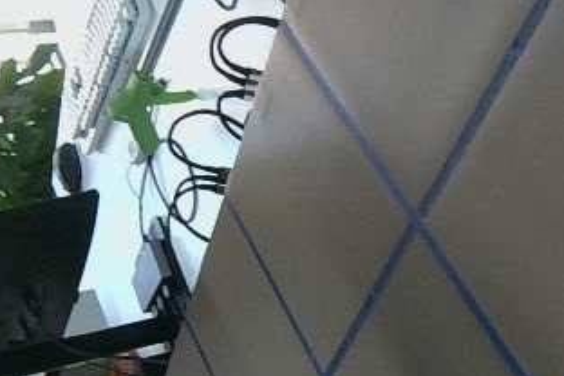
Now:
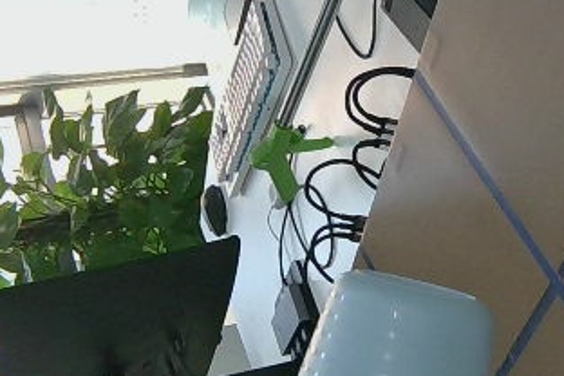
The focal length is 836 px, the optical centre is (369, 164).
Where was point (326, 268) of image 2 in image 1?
[189, 222]
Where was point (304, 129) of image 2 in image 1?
[165, 81]
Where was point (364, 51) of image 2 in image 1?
[227, 1]
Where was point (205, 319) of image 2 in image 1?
[62, 275]
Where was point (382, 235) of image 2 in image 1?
[247, 184]
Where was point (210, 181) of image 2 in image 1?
[63, 139]
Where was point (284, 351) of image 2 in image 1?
[145, 308]
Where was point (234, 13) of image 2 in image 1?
out of view
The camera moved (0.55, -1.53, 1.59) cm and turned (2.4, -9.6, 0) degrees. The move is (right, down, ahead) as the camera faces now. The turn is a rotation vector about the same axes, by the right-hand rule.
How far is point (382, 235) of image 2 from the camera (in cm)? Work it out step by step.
In image 1: (247, 184)
Lens distortion: small
Without the rotation = (247, 184) rotated by (-2.4, 9.6, 0) degrees = (388, 219)
Shift in y = 219 - 235 = -16 px
Pixels from centre = 219 - 164 = 55 px
Depth = (focal length * move down - pixels from centre * move ahead) / shift = (836 * (-1.53) - 55 * 1.59) / (-16) = (-1279.08 - 87.45) / (-16) = -1366.53 / (-16) = 85.4 cm
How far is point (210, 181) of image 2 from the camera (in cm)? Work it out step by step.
In image 1: (63, 139)
Lens distortion: small
Without the rotation = (63, 139) rotated by (-2.4, 9.6, 0) degrees = (214, 174)
Shift in y = 174 - 181 = -7 px, too small to triangulate
Depth ~ 167.8 cm
